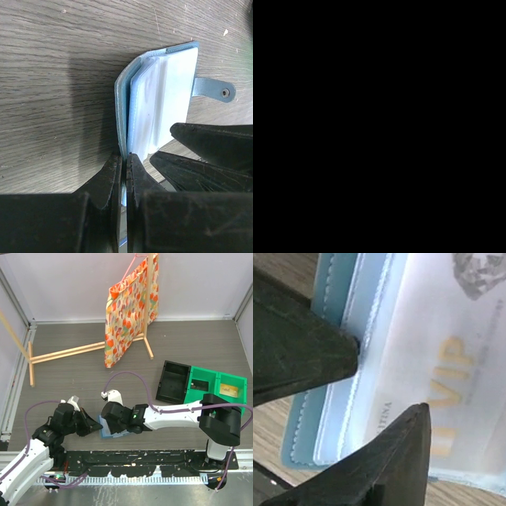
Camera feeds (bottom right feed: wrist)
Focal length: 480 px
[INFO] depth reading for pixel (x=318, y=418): 161 mm
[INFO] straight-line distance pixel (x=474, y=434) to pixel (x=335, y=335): 59 mm
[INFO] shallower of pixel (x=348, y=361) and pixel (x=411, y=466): Pixel (x=411, y=466)
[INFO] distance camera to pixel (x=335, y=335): 144 mm
